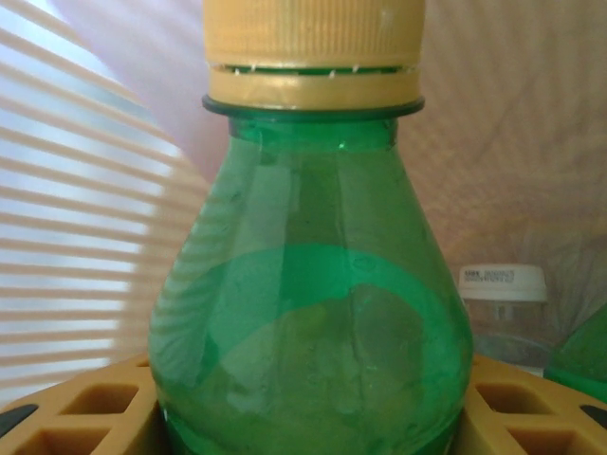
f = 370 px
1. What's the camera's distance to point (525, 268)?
177mm
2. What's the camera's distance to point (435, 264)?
63mm
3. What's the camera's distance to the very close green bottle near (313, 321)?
52mm
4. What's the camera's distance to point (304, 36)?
53mm
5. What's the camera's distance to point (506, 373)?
69mm
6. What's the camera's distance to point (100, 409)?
66mm
